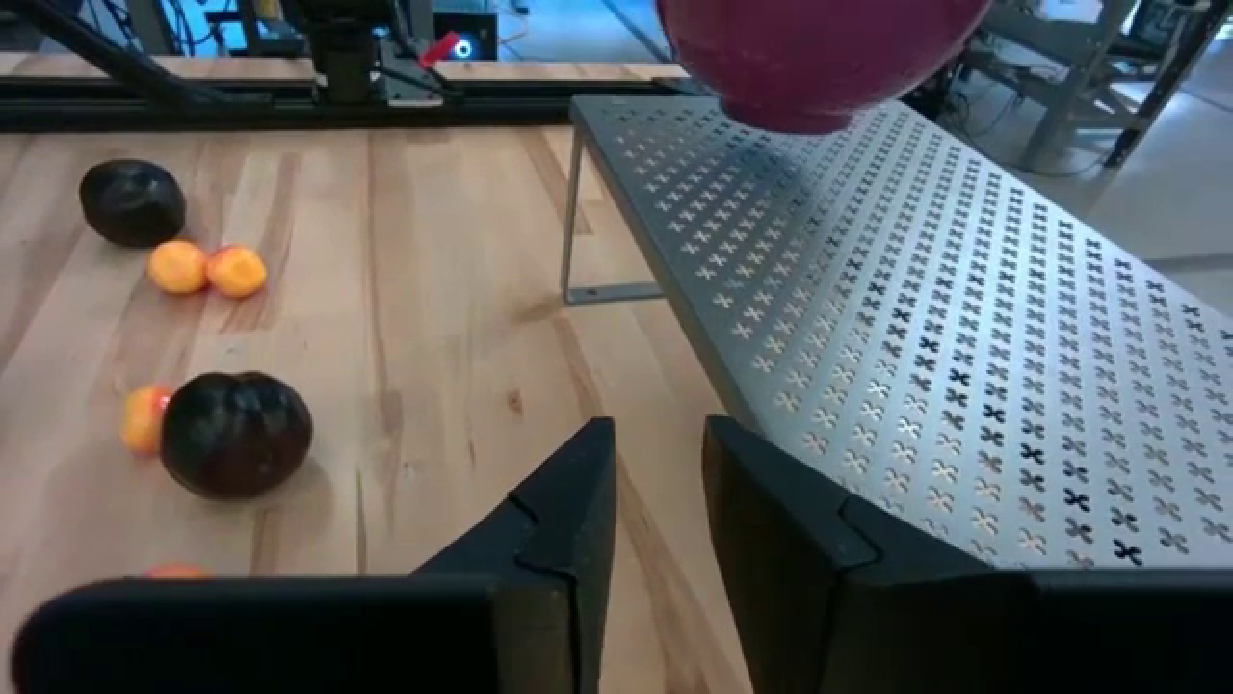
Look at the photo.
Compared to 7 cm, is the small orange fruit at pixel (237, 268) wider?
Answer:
nope
